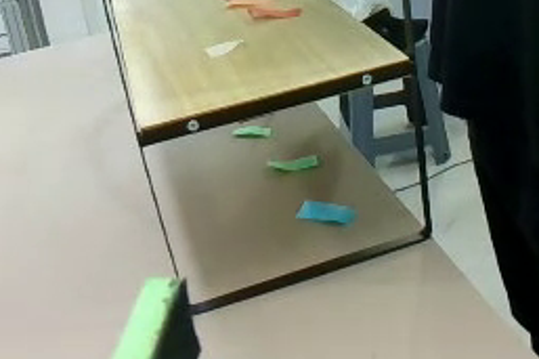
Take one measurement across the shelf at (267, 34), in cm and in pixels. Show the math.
Real size: about 19.9 cm
Opposite edges: (124, 71), (350, 13)
Size in the image = sqrt((350 - 124)^2 + (71 - 13)^2) = 233 px
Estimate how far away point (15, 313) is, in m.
0.563
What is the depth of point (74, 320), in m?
0.551
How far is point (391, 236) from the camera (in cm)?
62.2
